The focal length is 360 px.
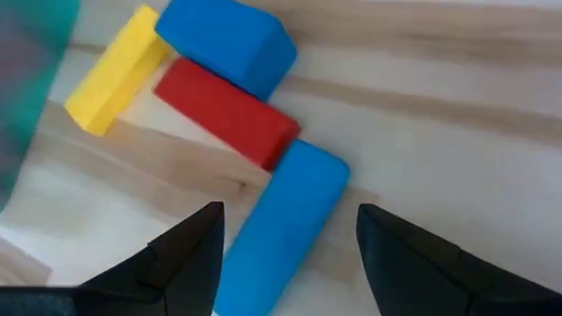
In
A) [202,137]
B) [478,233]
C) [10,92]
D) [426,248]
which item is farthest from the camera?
[10,92]

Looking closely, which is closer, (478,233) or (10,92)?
(478,233)

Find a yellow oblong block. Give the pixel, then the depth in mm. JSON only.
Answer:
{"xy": [115, 69], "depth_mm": 189}

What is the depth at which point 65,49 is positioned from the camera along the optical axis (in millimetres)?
231

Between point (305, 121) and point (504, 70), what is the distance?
0.079 m

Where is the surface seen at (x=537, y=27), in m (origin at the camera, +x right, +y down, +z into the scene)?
(0.097, -0.049, 0.139)

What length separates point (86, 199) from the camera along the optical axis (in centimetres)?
19.0

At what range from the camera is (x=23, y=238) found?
19.8 centimetres

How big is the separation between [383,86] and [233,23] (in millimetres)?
69

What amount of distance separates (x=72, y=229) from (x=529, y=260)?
0.208 m

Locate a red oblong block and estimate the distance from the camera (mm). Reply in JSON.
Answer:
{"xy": [225, 113], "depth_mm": 156}

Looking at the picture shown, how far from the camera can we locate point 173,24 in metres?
0.163

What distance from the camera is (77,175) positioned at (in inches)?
7.76

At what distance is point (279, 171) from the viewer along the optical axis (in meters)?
0.141

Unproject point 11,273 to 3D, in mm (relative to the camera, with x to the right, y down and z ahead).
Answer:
(-156, 67, 194)

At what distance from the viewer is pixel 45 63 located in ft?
0.717

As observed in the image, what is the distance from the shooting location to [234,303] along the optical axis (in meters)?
0.132

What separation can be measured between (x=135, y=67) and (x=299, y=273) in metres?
0.137

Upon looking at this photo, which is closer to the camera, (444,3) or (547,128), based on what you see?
(547,128)

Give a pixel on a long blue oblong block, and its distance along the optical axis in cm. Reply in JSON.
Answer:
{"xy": [282, 231], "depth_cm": 13.4}
